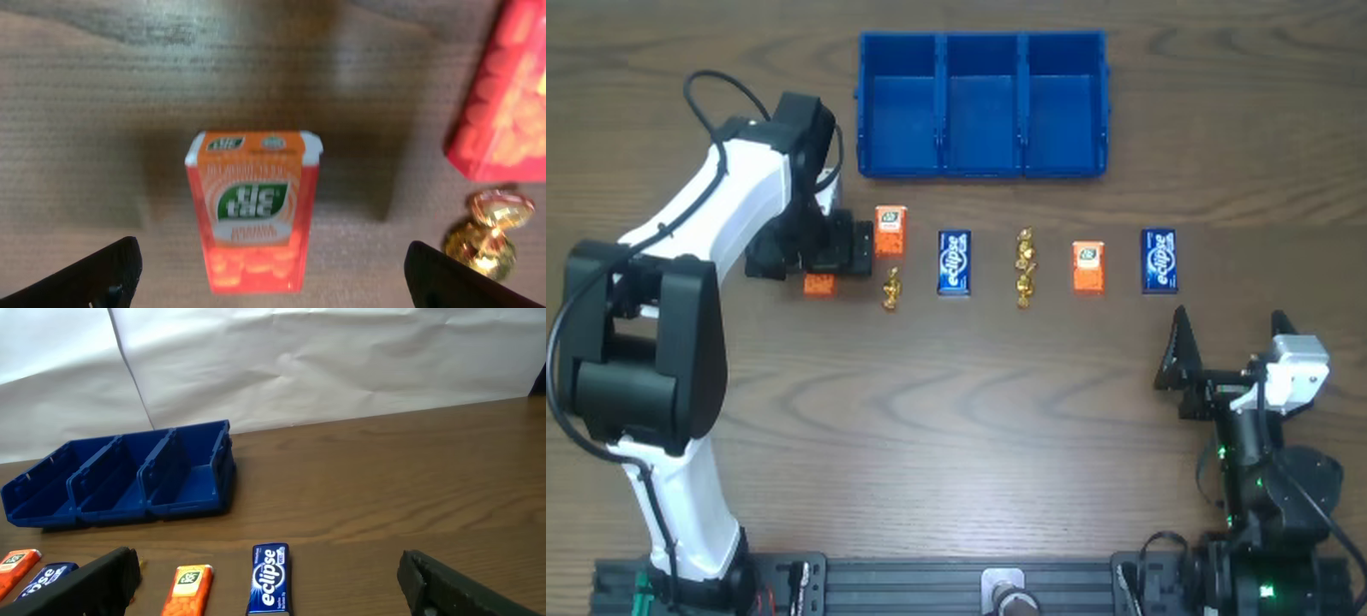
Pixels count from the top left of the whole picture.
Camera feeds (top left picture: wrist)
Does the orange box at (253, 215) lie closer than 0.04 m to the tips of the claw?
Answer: Yes
